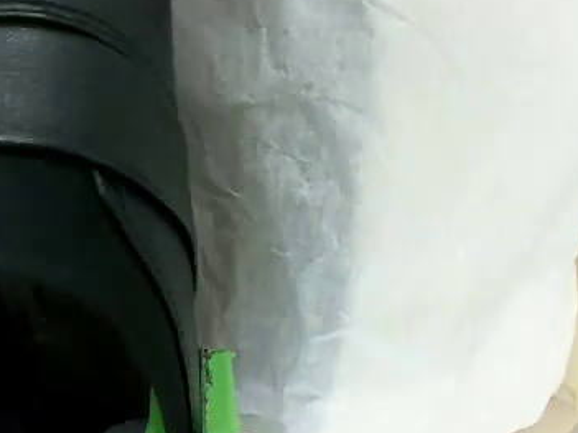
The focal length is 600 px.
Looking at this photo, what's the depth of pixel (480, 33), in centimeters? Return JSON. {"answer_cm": 16.3}
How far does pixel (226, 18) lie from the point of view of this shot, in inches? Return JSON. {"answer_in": 6.1}
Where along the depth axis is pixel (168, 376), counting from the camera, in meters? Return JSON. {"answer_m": 0.094}
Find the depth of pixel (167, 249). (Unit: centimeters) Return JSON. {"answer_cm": 9.7}
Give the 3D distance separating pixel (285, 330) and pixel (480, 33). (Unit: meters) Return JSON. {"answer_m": 0.103}
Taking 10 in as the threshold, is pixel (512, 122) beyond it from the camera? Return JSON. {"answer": false}
